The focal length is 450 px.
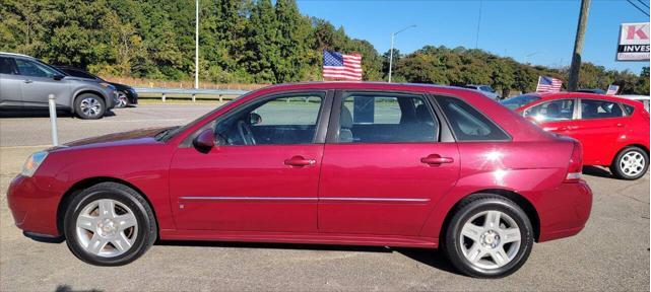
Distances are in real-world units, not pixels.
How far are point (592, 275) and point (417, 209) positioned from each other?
158cm

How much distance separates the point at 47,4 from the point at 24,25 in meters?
2.65

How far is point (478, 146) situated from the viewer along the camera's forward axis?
356 cm

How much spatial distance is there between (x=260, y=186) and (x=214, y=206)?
42cm

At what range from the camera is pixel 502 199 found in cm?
357

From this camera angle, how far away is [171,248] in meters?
4.04

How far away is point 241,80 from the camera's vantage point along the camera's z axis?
56.8m

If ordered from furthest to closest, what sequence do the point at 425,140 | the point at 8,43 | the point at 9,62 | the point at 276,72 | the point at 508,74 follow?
the point at 508,74 → the point at 276,72 → the point at 8,43 → the point at 9,62 → the point at 425,140

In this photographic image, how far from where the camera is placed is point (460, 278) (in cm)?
361

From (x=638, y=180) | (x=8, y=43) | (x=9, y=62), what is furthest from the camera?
(x=8, y=43)

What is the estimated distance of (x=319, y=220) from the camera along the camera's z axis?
3615mm

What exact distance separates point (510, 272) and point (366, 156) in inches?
58.9

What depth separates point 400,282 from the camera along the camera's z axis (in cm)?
350

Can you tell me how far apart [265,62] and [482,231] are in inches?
2233

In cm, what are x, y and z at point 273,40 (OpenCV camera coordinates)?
(-679, -1391, 5934)

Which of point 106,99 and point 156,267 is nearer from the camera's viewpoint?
point 156,267

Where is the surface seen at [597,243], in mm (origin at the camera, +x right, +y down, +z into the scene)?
(2682, 966, 4461)

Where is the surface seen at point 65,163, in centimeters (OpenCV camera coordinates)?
(-210, 14, 365)

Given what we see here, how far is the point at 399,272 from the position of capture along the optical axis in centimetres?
368

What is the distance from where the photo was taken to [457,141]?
3.57m

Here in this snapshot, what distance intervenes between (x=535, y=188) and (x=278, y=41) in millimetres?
58800

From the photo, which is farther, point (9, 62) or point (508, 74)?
point (508, 74)

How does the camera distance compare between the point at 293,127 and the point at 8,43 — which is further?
the point at 8,43
